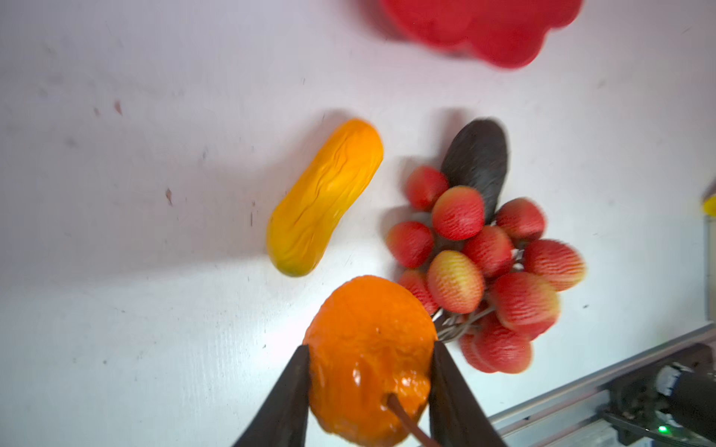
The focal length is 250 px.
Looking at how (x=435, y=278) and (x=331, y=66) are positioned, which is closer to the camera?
(x=435, y=278)

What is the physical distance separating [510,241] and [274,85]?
21.8 cm

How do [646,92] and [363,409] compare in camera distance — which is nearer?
[363,409]

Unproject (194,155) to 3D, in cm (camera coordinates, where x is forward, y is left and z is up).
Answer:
(18.1, 12.0, 4.4)

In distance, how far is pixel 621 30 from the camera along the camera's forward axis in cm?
31.7

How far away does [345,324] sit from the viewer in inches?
3.38

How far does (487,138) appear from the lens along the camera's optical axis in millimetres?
204

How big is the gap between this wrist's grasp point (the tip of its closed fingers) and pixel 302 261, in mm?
82

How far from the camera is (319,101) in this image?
0.680 ft

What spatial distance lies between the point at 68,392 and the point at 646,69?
2.161ft

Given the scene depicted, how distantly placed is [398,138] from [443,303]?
5.36 inches

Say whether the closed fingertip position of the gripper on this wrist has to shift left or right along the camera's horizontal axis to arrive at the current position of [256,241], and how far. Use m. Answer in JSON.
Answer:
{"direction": "left", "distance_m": 0.079}

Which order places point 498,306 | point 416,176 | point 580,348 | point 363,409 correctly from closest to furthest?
point 363,409
point 498,306
point 416,176
point 580,348

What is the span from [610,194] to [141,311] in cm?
48.5

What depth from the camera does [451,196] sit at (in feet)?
0.60

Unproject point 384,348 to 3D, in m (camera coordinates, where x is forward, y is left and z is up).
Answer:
(0.081, -0.008, -0.039)

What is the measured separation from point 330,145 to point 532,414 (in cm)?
33.2

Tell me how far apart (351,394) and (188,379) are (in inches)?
6.61

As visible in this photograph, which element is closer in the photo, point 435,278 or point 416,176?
point 435,278

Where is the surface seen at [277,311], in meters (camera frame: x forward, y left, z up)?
(0.196, 0.064, -0.067)

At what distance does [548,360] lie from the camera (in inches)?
10.80

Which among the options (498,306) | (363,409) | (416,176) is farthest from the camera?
(416,176)

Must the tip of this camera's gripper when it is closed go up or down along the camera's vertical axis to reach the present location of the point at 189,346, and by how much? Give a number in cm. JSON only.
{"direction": "down", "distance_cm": 3.4}

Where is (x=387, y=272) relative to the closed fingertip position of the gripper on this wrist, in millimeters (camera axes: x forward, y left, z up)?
(129, -26, 7)

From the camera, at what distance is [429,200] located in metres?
0.20

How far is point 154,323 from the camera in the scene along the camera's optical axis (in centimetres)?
17.4

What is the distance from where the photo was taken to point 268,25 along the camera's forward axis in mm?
197
